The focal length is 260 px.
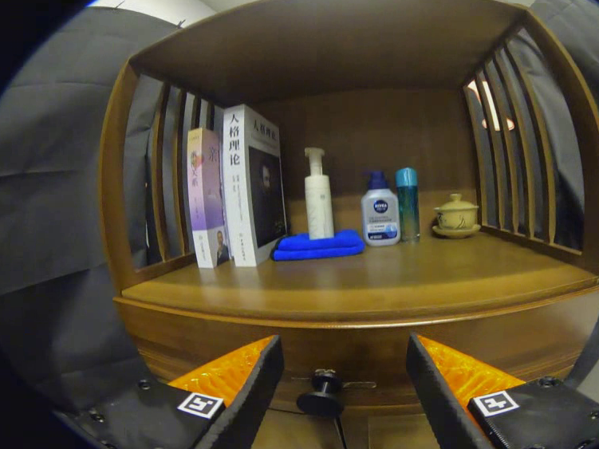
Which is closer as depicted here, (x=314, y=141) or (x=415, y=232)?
(x=415, y=232)

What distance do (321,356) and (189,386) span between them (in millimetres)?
126

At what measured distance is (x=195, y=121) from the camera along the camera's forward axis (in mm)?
430

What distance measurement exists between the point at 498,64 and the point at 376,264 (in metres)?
0.416

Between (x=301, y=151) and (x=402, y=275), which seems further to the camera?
(x=301, y=151)

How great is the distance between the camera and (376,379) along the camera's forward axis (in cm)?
17.0

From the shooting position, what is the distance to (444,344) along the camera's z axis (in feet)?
0.504

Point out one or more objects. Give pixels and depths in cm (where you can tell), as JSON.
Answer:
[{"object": "drawer", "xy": [358, 349], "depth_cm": 17.3}, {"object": "blue cloth", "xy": [318, 245], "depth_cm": 37.7}, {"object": "worktop", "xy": [358, 282], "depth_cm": 24.8}, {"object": "knob", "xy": [321, 395]}, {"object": "lidded cup", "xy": [455, 216], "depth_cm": 37.4}, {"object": "pump bottle", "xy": [318, 195], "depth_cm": 42.9}]

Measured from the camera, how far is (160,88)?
0.339m

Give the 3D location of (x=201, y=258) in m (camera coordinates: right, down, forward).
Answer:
(-0.152, 0.057, 0.377)

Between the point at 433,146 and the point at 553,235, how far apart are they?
12.74 inches

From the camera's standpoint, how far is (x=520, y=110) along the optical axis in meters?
0.234

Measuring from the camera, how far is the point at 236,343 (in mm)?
205

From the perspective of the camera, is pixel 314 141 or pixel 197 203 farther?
pixel 314 141

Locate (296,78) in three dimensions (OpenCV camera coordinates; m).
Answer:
(-0.021, -0.322, 0.432)

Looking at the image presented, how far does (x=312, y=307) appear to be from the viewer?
201mm

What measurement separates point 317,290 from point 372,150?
0.376 metres

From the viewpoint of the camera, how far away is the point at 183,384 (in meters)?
0.083
